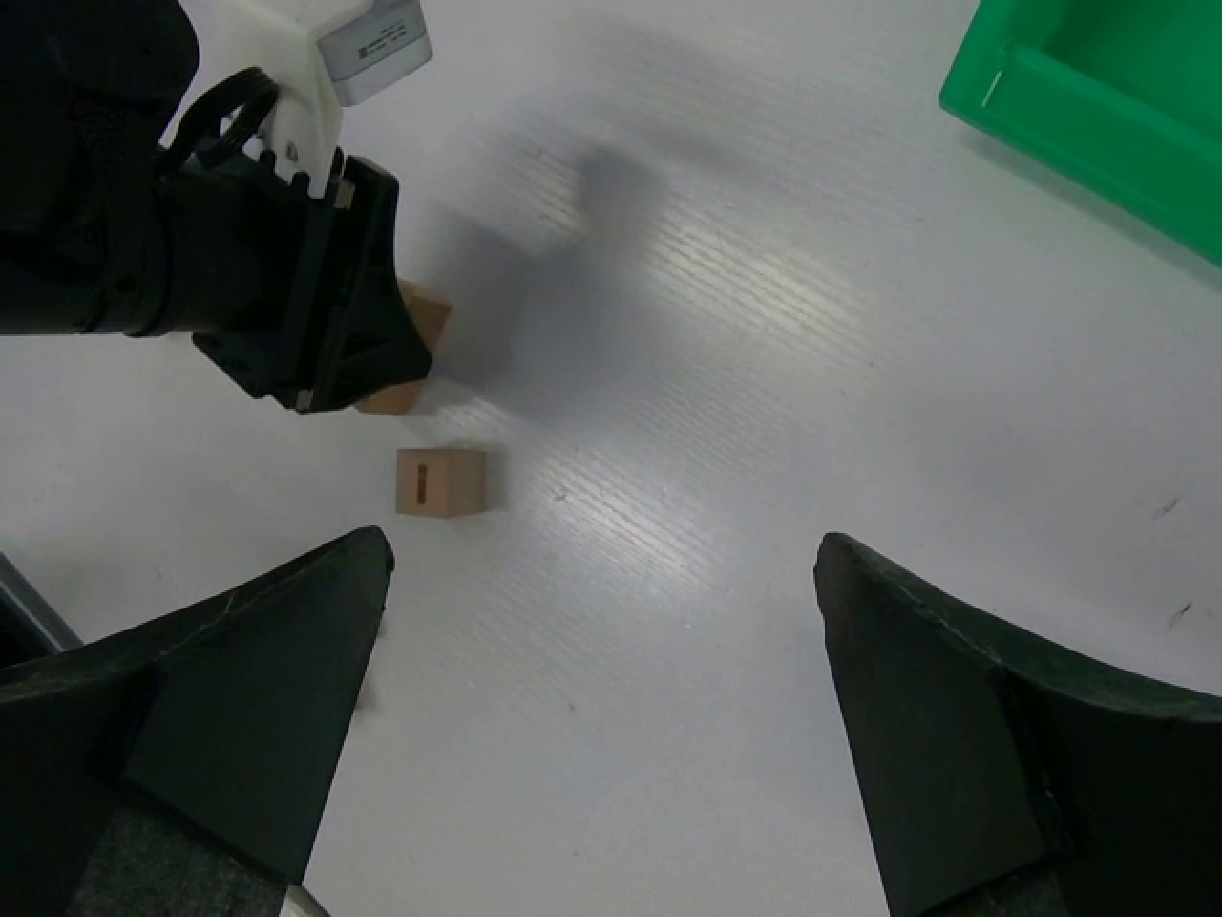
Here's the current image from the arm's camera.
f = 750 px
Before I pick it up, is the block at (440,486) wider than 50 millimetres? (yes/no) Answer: No
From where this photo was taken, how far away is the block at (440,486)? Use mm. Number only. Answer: 340
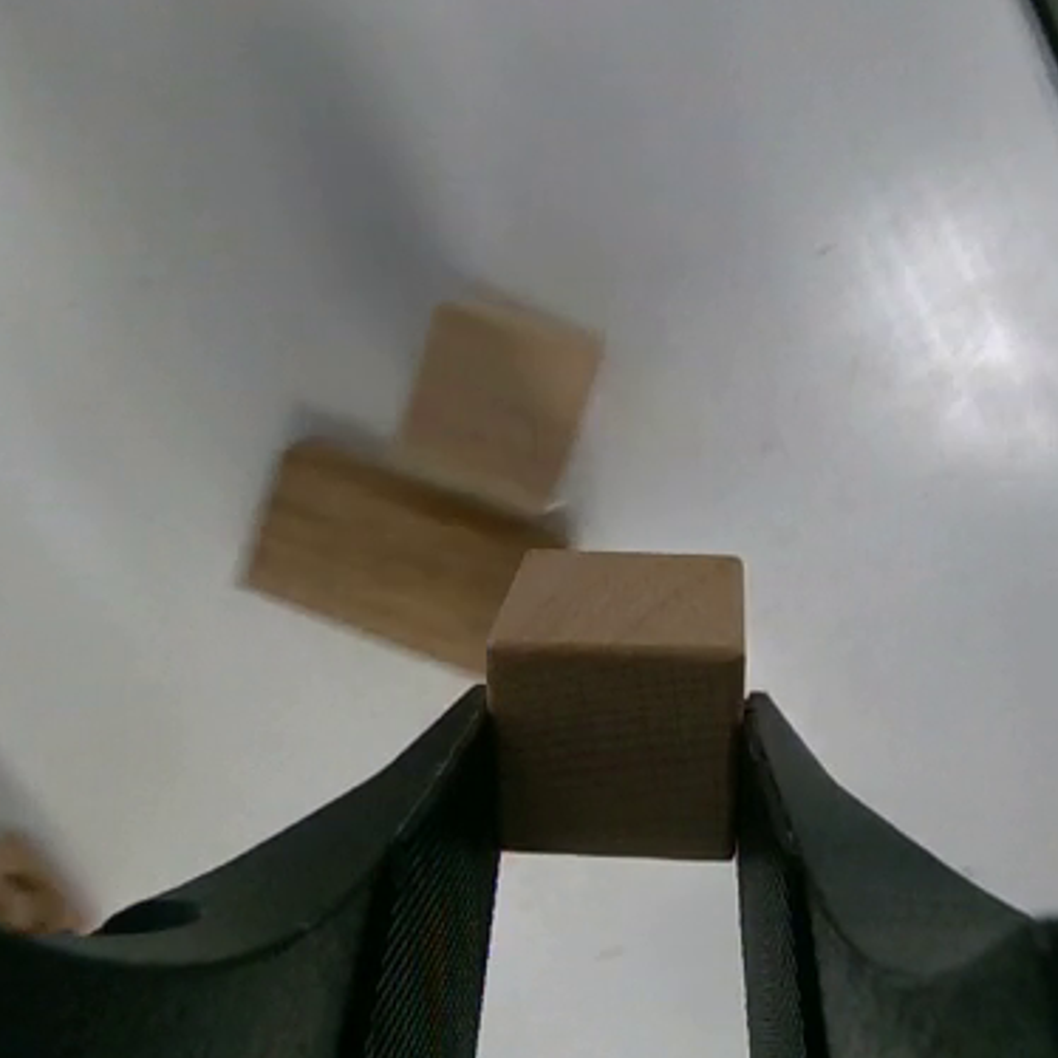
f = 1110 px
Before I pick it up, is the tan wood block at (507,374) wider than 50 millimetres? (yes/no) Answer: No
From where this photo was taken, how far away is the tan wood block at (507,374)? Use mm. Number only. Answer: 188
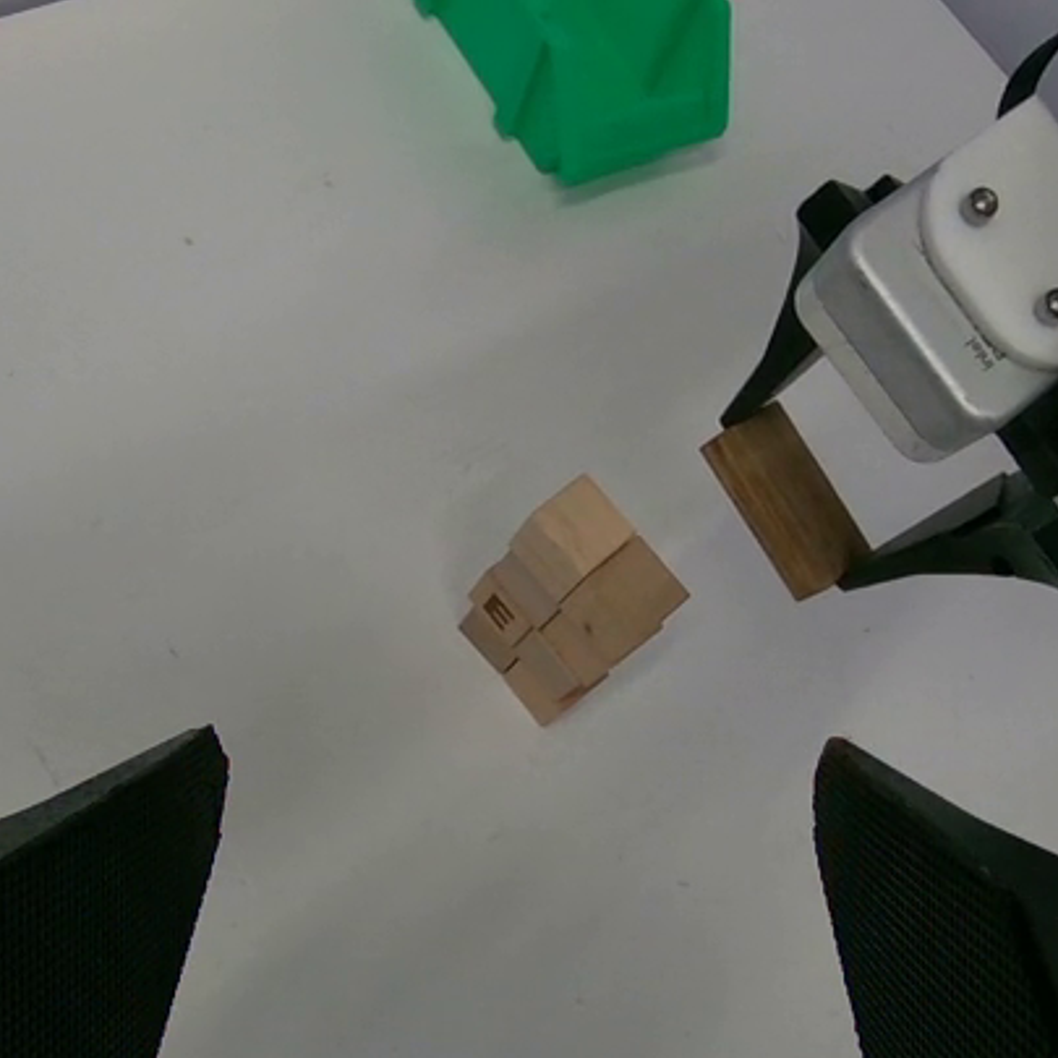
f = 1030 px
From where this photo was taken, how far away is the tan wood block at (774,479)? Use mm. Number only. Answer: 321
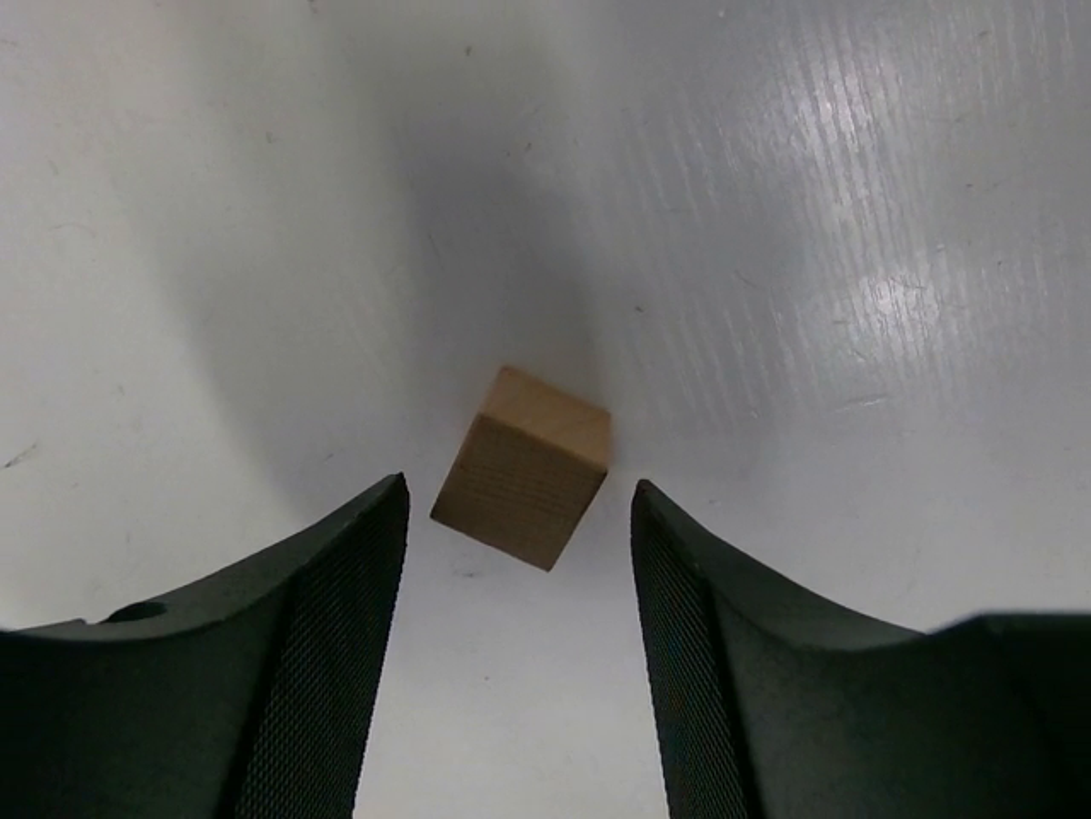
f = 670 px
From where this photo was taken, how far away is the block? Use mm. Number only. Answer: 137
